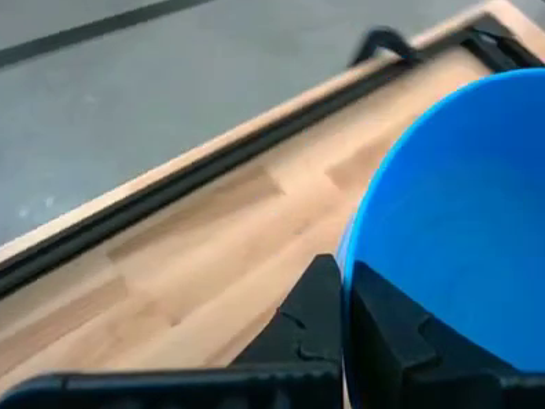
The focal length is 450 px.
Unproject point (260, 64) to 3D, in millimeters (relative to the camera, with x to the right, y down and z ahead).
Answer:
(-44, -539, 1719)

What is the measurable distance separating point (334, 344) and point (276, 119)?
0.430m

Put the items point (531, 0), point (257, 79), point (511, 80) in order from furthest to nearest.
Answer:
point (531, 0) → point (257, 79) → point (511, 80)

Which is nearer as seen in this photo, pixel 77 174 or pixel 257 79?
pixel 77 174

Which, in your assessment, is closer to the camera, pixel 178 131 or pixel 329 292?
pixel 329 292

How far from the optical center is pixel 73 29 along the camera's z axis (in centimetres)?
163.5

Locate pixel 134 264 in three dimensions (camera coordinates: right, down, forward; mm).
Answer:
(-118, 52, 394)

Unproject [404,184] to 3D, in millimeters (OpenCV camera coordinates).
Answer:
(42, -6, 137)

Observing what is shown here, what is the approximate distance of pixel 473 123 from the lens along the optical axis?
130mm

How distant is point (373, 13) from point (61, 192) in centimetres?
154.1

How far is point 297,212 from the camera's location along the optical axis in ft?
1.473

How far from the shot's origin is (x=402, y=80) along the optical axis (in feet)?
1.880

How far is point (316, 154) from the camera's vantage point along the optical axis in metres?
0.489

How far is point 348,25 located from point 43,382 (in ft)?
6.908

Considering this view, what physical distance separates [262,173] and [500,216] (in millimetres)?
331

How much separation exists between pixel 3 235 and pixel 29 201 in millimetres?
115

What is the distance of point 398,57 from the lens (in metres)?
0.570

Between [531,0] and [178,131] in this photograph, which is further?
[531,0]

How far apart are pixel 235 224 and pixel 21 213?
3.472 ft

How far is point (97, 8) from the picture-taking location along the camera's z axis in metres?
1.710

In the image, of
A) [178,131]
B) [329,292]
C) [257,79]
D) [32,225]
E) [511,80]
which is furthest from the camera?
[257,79]

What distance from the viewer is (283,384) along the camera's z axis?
1.40 inches

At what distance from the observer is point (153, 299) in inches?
15.08
